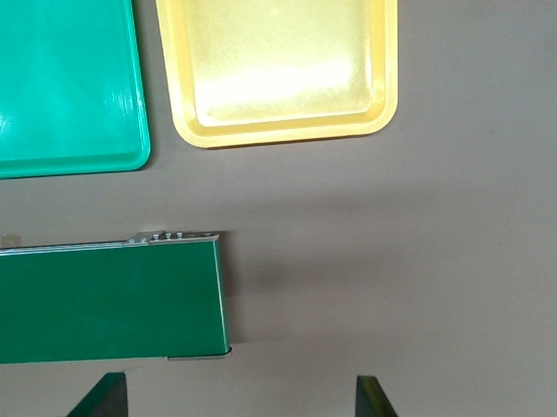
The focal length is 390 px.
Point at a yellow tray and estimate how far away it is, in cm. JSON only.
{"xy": [264, 71], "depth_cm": 47.1}
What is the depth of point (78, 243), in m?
0.540
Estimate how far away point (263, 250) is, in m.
0.532
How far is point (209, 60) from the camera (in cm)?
47.1
